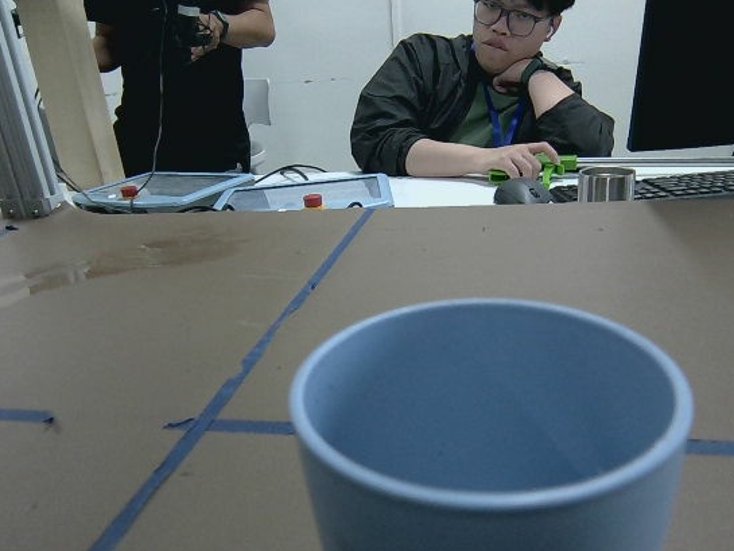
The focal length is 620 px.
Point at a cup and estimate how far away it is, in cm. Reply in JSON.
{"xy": [490, 443], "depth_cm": 16.9}
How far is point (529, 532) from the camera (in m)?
0.096
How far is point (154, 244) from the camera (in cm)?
61.0
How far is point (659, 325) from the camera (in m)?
0.375
